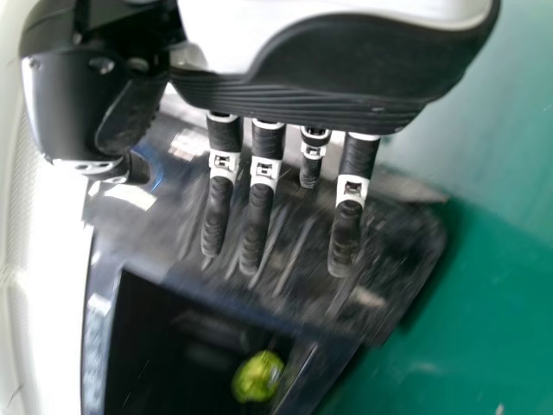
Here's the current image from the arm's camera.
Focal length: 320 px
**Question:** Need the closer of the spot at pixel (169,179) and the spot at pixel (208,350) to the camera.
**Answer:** the spot at pixel (169,179)

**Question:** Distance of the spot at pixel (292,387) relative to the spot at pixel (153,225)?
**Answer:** 20.4 cm

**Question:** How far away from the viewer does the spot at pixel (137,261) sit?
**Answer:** 22.1 cm

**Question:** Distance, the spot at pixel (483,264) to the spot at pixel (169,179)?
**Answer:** 20.6 cm

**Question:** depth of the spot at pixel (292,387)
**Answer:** 28.6 cm

